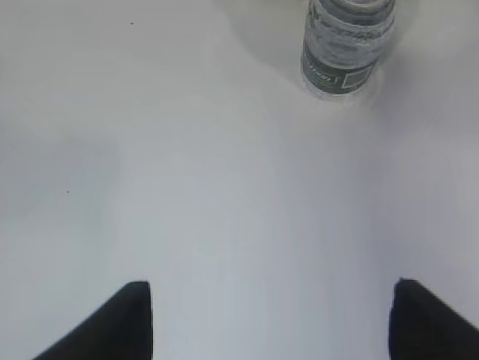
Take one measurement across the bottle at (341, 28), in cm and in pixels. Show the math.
Real span ≈ 5.8 cm
Endpoints: (305, 24), (391, 35)
Apparent span = √((391 − 305)² + (35 − 24)²) = 87 px
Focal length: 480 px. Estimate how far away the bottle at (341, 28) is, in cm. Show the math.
Distance from the camera = focal length × real span / apparent span = 480 × 5.8 / 87 = 32.0 cm
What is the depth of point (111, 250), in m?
0.420
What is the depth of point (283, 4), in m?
0.445
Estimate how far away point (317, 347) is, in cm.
40.1
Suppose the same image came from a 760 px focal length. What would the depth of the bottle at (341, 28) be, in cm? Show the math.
Distance from the camera = focal length × real span / apparent span = 760 × 5.8 / 87 = 50.7 cm
